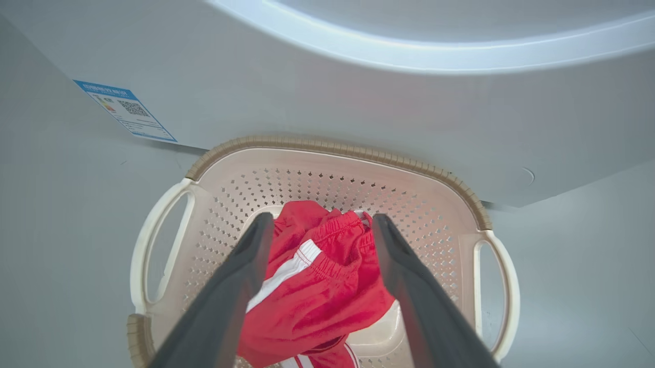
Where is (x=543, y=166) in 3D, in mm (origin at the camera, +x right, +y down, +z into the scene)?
(215, -29, 241)

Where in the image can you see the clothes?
[317,296]

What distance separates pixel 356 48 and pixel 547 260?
1.699ft

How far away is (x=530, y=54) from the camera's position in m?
0.134

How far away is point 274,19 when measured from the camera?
0.506 feet

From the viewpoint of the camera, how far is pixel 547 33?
0.412 ft

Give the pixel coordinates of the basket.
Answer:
(337, 148)

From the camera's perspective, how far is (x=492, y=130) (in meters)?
0.207

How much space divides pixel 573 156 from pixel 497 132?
0.247 ft

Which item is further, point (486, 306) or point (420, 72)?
point (486, 306)

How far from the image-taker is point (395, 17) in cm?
13.5

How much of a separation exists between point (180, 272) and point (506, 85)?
0.283 metres

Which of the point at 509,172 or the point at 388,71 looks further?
the point at 509,172

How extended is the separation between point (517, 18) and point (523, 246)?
430mm

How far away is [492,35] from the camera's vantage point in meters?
0.133

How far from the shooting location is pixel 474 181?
30.8 centimetres

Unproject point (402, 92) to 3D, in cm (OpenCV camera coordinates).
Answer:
(5.8, -7.9, 18.9)

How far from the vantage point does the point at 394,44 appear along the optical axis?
0.496 feet

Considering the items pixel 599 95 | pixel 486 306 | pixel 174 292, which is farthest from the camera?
pixel 486 306
